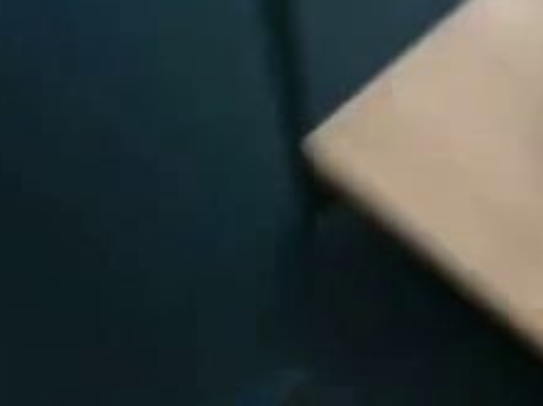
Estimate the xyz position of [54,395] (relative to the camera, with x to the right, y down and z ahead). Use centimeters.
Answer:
(-8.4, 7.8, 34.0)

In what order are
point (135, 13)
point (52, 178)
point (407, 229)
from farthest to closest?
point (135, 13), point (52, 178), point (407, 229)

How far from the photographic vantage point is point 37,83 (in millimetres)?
415

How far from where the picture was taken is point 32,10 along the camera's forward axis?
438 mm

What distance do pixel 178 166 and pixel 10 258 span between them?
0.264 feet

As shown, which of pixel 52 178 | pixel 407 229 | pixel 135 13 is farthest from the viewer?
pixel 135 13

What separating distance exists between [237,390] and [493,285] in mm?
114

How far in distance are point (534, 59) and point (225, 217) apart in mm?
154

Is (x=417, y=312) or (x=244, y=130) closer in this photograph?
(x=417, y=312)

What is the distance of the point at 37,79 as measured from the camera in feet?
1.367

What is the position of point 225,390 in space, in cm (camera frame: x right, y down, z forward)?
(-1.8, 7.7, 33.1)

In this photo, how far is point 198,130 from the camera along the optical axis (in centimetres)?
39.4

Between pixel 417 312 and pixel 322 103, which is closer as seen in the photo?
pixel 417 312

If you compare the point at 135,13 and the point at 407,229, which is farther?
the point at 135,13

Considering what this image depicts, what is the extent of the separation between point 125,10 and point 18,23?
5.0 cm

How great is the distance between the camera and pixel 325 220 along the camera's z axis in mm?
363

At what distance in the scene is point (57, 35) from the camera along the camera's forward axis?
0.429 m

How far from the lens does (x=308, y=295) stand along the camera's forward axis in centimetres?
34.7

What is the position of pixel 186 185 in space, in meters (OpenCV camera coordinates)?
(-0.036, -0.007, 0.380)

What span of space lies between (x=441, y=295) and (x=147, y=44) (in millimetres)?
193

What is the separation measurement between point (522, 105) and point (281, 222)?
0.389ft

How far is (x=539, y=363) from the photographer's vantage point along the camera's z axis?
1.041 feet

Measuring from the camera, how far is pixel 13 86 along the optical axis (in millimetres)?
416
